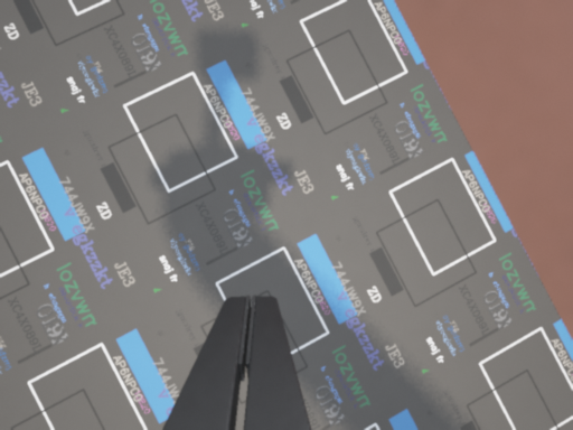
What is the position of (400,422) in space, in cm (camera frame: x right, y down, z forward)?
(9.1, 16.7, 29.8)

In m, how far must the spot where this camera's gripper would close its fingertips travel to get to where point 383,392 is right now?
0.25

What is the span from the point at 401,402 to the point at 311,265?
0.13m

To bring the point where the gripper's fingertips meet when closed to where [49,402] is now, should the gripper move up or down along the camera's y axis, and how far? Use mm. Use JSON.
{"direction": "down", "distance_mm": 119}

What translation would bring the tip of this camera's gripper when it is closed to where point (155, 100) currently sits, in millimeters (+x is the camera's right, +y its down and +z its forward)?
(-96, -115, 199)

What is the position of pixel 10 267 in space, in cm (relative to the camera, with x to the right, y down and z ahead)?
(-21.2, 4.0, 28.4)

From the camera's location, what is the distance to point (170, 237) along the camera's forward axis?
0.29 meters

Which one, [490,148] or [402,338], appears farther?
[490,148]

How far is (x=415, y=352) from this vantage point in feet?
0.99

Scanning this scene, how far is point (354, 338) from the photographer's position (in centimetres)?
29.9

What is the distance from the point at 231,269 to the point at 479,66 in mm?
554

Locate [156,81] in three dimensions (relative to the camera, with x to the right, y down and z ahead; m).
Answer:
(-0.104, -0.107, 0.297)

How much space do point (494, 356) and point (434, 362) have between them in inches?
1.98

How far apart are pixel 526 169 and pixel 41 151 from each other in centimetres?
67.7

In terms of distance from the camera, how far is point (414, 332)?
0.30 meters

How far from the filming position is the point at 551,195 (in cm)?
59.6

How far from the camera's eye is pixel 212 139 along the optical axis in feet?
0.98

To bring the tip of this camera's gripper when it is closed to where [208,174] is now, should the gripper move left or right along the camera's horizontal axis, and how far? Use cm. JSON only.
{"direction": "left", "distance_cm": 5.3}

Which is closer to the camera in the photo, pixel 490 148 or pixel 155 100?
pixel 155 100

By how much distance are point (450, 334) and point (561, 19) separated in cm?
41.3

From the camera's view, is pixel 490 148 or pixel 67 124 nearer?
pixel 67 124

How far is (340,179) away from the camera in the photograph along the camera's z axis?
0.30 meters

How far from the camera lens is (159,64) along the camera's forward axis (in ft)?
0.98

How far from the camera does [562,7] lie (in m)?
0.44

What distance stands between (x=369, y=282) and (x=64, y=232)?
0.24 metres
